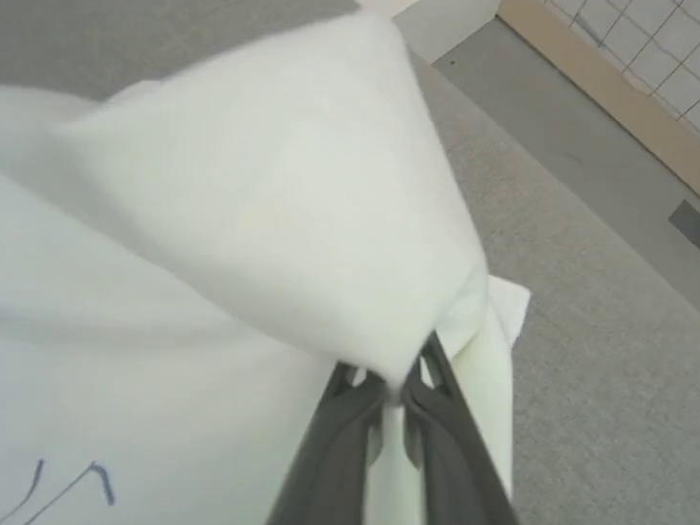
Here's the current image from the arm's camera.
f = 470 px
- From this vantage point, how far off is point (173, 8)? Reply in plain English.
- Point (173, 8) lies at roughly 0.239 metres from the camera.
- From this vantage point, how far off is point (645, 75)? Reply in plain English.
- Point (645, 75) lies at roughly 0.629 metres from the camera.
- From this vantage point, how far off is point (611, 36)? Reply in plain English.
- Point (611, 36) lies at roughly 0.633 metres from the camera.
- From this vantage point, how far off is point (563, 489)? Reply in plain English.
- Point (563, 489) lies at roughly 0.175 metres from the camera.
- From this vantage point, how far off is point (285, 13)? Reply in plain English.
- Point (285, 13) lies at roughly 0.249 metres from the camera.
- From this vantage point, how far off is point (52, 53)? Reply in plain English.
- Point (52, 53) lies at roughly 0.219 metres from the camera.
